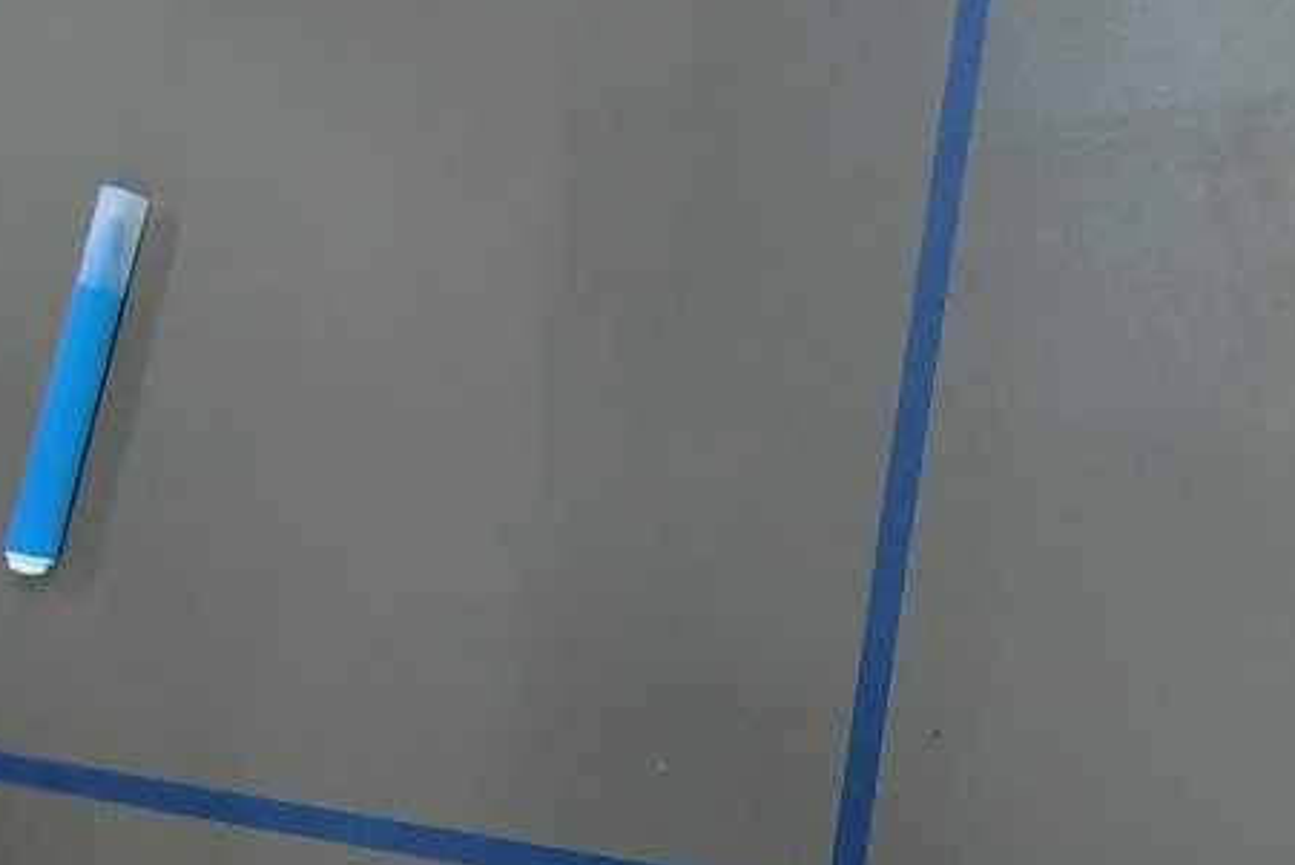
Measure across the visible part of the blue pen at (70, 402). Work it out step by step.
Physical size ≈ 13.3 cm
Edge pixels: (26, 572), (126, 191)
Size in the image = √((126 − 26)² + (572 − 191)²) = 394 px
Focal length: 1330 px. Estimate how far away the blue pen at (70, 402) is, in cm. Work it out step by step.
Distance = focal length × physical size / size in the image = 1330 × 13.3 / 394 = 44.9 cm
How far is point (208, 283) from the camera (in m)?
0.45
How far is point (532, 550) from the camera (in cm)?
42.5
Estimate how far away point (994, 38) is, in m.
0.42
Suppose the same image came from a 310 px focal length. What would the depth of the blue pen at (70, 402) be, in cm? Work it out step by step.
Distance = focal length × physical size / size in the image = 310 × 13.3 / 394 = 10.5 cm
